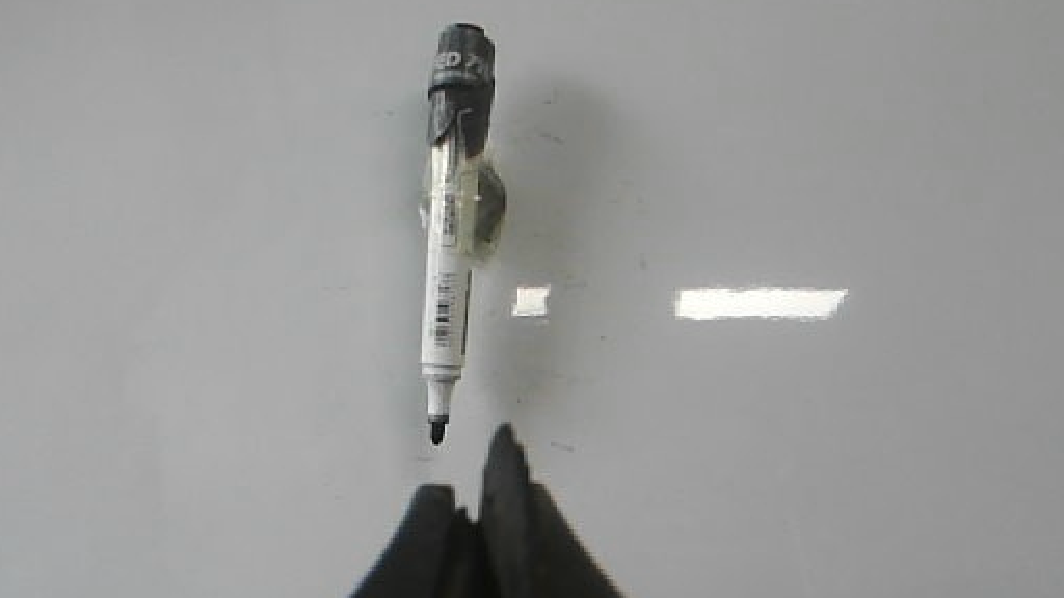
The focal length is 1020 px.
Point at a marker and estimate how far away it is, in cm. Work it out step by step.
Position in the image: (464, 183)
Edge pixels: (459, 379), (470, 26)
Apparent size = √((470 - 459)² + (379 - 26)²) = 353 px
Actual size ≈ 11.1 cm
Distance from the camera = focal length · actual size / apparent size = 1020 · 11.1 / 353 = 32.1 cm
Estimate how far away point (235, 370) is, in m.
0.349
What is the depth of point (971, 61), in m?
0.369
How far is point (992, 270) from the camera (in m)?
0.363
